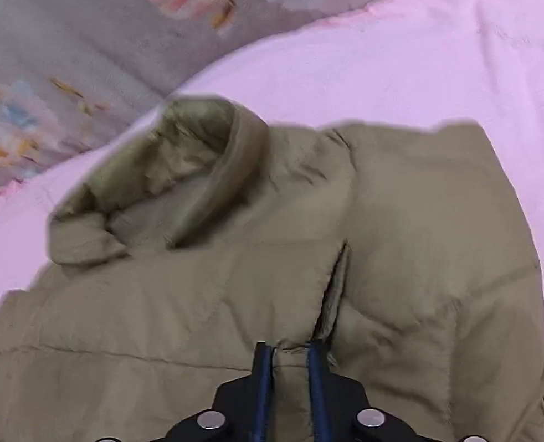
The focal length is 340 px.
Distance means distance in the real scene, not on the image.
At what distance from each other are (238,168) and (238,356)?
12.0cm

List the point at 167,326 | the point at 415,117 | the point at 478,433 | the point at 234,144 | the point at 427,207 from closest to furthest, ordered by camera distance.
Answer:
the point at 478,433, the point at 427,207, the point at 167,326, the point at 234,144, the point at 415,117

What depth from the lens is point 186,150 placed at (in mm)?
299

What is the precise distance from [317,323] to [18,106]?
648mm

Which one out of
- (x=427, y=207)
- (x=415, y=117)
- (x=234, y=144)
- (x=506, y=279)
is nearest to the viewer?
(x=506, y=279)

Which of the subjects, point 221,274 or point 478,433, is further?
point 221,274

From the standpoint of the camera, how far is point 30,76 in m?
0.43

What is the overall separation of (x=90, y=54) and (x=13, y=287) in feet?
1.21

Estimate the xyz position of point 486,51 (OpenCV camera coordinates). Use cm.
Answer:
(19.6, -16.9, 24.9)

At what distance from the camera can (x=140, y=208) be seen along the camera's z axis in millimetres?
321

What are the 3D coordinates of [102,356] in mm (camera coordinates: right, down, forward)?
(-99, 74, 168)

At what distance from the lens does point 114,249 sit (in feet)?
0.86

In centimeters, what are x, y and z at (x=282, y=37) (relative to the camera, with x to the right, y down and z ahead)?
(1.1, -26.0, 43.6)

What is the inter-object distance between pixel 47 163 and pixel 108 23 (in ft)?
1.12

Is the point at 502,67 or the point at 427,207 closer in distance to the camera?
the point at 427,207

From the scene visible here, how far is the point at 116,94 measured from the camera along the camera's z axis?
0.51 m

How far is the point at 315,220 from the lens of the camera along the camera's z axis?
170 mm

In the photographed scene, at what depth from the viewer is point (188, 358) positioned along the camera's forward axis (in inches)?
5.66

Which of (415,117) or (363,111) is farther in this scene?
(363,111)

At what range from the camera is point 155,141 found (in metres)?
0.29

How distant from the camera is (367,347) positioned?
117mm

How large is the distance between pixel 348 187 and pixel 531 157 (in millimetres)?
121

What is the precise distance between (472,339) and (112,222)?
32.7cm
